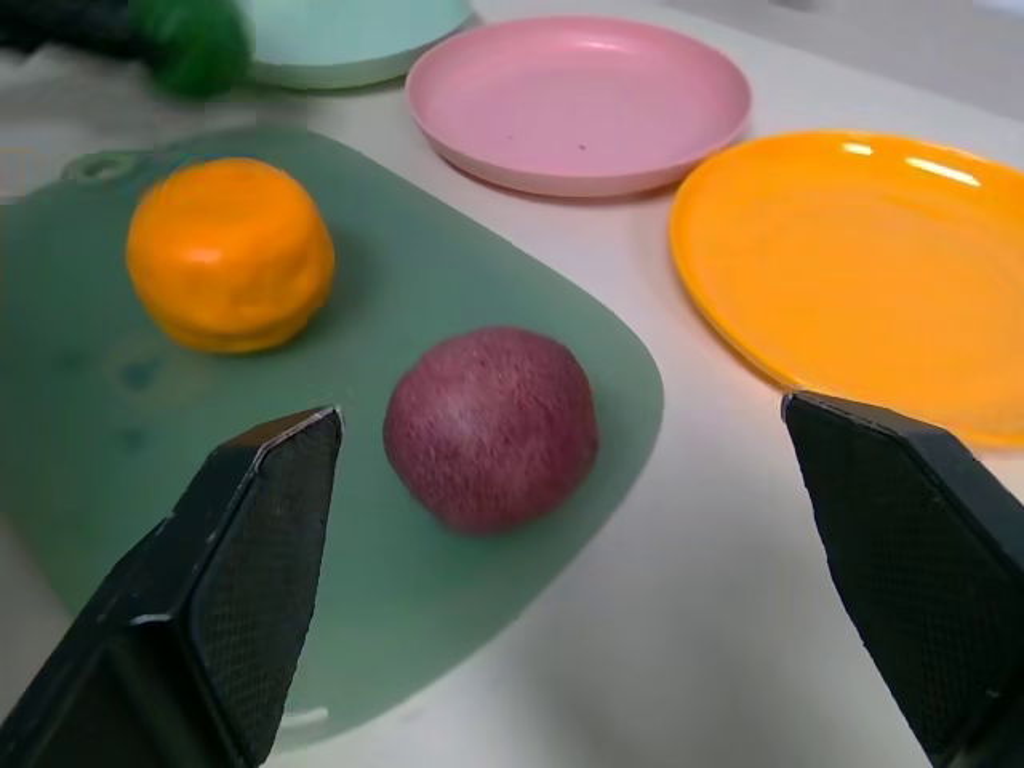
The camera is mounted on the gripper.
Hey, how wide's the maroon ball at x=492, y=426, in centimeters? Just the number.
6.2

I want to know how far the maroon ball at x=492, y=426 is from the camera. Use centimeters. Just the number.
16.8

